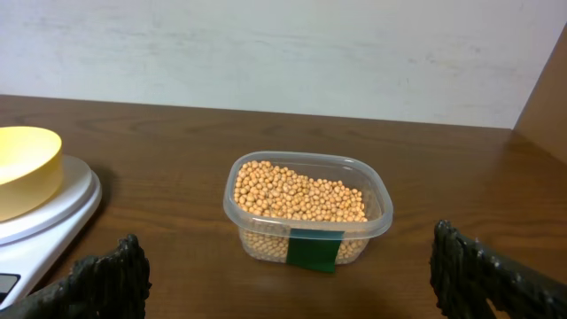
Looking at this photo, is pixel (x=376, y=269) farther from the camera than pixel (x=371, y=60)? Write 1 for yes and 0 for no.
0
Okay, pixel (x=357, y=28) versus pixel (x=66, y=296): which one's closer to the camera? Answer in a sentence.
Pixel (x=66, y=296) is in front.
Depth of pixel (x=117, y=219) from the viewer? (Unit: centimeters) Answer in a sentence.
Its depth is about 32.5 centimetres.
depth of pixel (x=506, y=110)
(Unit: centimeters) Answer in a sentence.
That's 61.4 centimetres.
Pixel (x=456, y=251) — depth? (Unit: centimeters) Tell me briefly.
Looks like 8.1 centimetres.
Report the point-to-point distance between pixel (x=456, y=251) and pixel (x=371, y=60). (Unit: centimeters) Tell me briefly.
About 53.8 centimetres.
